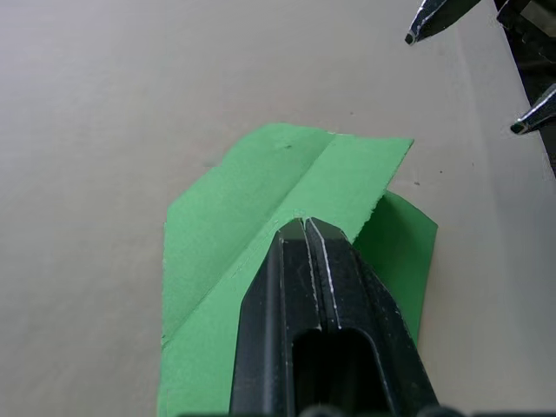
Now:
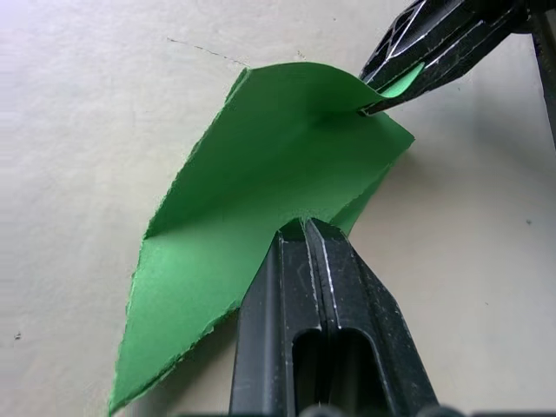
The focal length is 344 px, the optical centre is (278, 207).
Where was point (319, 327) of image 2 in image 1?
on the gripper
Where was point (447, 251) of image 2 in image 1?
[492, 357]
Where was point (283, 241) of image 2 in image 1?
on the gripper
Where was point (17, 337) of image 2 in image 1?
out of view
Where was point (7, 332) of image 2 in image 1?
out of view
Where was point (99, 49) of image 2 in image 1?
[147, 188]
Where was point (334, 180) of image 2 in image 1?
hidden
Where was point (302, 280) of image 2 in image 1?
on the gripper
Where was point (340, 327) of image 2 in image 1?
on the gripper
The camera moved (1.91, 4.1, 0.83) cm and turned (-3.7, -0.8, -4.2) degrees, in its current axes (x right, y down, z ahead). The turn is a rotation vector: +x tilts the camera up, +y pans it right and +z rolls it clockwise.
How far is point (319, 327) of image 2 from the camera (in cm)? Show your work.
In image 1: it moves with the camera, so can't triangulate
Depth by eye ≈ 5.8 cm
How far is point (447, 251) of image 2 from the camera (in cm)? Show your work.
In image 1: (492, 357)
Lens distortion: small
With the camera's turn undone = (492, 357) rotated by (3.7, 0.8, 4.2) degrees = (482, 347)
Parallax in y = 347 - 251 = 96 px
Pixels from centre = 347 - 207 = 140 px
Depth = (focal length * move down - pixels from centre * move ahead) / parallax = (344 * 4.1 - 140 * 0.83) / 96 = (1410.4 - 116.2) / 96 = 1294.2 / 96 = 13.5 cm
